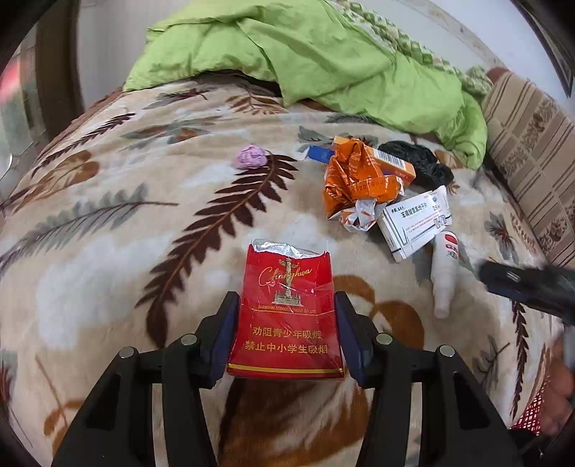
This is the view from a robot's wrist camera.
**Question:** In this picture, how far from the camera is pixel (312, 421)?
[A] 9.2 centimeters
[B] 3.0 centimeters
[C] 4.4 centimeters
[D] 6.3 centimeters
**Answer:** A

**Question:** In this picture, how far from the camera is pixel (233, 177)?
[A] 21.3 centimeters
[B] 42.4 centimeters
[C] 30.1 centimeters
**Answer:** A

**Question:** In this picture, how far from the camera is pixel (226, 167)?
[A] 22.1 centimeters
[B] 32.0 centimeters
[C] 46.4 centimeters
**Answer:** A

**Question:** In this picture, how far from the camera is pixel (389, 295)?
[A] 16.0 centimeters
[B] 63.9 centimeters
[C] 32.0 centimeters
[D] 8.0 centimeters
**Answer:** A

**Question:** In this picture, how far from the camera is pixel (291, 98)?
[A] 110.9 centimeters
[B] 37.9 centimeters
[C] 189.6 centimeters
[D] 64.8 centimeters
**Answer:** B

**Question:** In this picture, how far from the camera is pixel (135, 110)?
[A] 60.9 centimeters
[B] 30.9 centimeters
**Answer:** B

